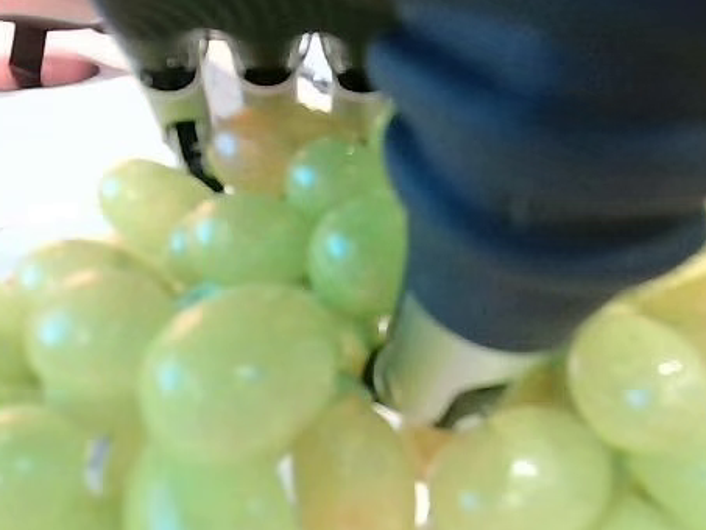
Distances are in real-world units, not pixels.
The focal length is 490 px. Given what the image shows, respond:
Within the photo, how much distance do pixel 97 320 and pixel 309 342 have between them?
0.126 ft

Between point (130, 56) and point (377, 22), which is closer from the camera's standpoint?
point (377, 22)

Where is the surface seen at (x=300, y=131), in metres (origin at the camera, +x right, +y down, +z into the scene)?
(-0.014, -0.035, 0.130)

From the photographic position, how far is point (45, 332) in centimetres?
8.2

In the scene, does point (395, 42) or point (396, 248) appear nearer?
point (395, 42)

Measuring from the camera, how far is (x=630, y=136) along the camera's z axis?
0.051 meters

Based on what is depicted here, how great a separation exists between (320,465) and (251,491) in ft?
0.041

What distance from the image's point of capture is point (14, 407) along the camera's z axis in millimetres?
81

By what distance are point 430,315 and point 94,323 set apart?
0.058 metres

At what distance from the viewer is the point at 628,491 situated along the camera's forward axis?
0.287ft

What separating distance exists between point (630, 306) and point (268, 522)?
75 mm

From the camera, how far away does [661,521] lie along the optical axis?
83 mm

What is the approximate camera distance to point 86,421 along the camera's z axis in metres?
0.082

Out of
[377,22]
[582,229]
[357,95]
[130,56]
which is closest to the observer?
[582,229]

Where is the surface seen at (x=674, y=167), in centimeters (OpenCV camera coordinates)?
(3.2, -1.0, 5.3)

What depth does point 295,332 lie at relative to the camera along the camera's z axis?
77 mm

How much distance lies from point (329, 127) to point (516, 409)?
0.084 metres

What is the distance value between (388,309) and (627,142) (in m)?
0.052

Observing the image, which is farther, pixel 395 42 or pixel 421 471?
pixel 421 471

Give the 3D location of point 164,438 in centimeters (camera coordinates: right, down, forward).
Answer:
(-2.9, 2.7, 7.1)

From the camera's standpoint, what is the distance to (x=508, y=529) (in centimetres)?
8.0

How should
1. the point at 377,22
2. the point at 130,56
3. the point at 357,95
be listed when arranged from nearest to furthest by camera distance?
the point at 377,22 < the point at 130,56 < the point at 357,95

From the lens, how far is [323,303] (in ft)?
0.314
